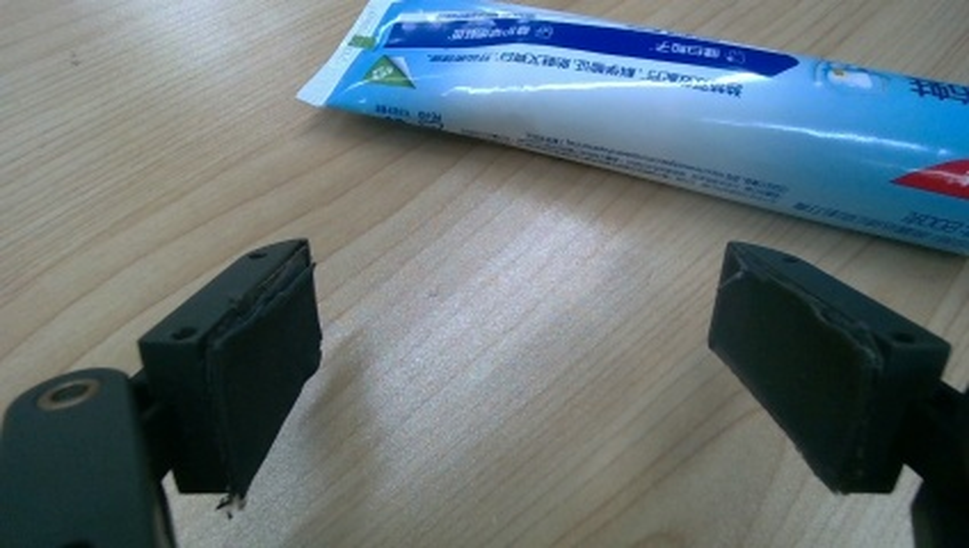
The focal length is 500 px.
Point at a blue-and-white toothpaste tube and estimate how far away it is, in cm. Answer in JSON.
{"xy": [819, 140], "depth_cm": 11.4}
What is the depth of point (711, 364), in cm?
12.0
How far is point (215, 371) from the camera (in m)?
0.066
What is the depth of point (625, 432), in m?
0.113
